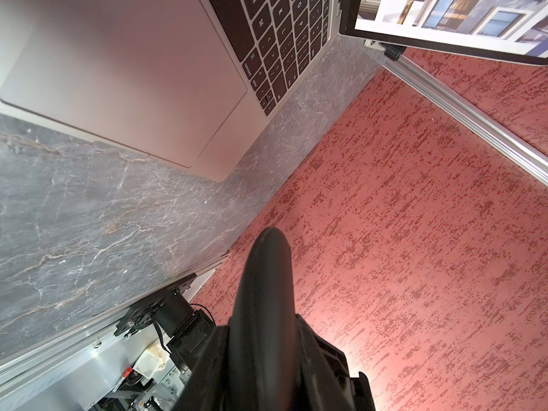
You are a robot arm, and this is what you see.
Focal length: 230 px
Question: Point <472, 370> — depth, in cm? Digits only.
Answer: 65.3

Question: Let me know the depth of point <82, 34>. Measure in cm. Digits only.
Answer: 8.6

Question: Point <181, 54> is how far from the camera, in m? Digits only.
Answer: 0.127

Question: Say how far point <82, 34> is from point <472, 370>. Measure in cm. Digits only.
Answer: 95.6

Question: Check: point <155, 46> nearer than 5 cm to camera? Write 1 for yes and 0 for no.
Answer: 0

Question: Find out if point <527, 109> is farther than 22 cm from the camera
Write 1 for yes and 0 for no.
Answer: 1

